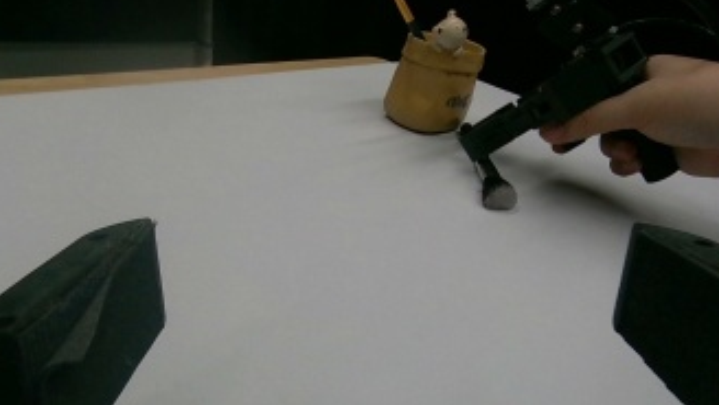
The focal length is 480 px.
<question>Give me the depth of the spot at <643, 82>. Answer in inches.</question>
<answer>Around 13.2 in.</answer>
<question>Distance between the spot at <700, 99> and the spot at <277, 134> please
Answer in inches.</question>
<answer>I'd say 11.5 in.</answer>
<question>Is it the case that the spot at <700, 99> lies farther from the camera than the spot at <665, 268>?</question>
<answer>Yes</answer>
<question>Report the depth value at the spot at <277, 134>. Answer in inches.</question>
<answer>The camera is 15.2 in from the spot at <277, 134>.</answer>
